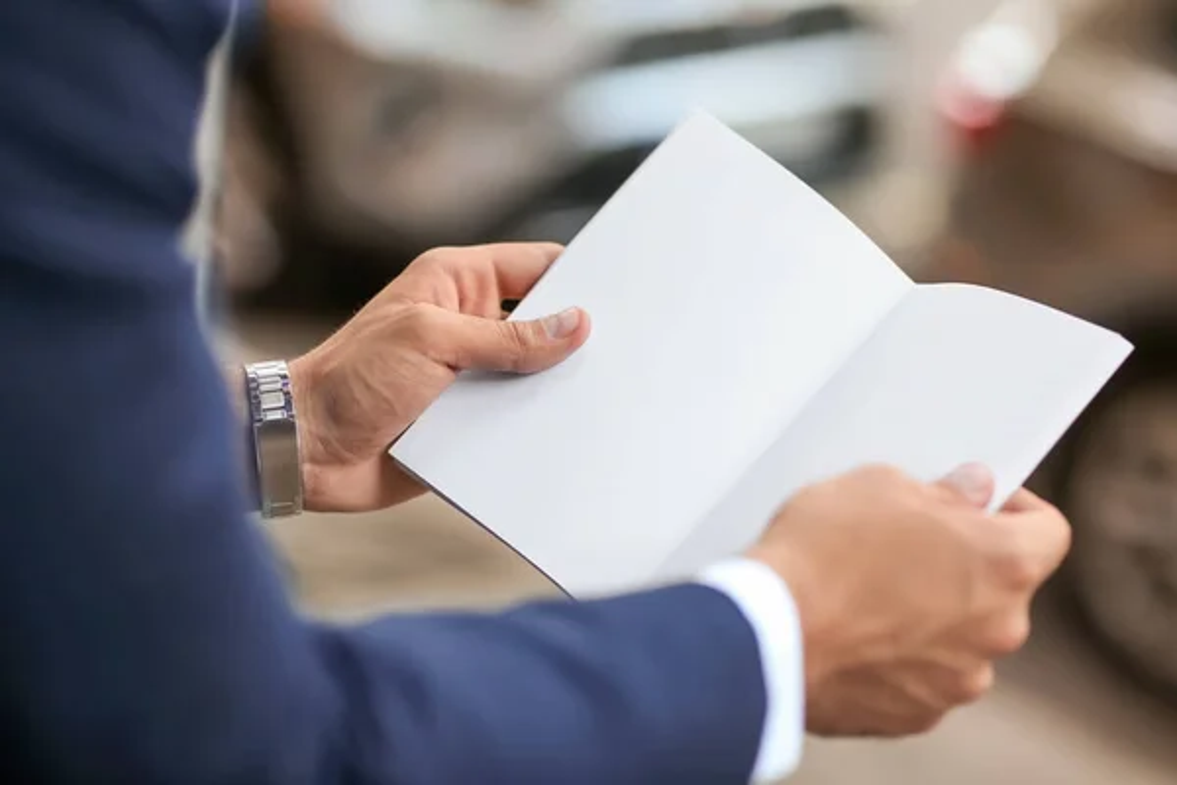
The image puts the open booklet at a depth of 37.4 in.
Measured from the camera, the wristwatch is 40.4 in away.
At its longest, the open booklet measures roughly 10.5 in.
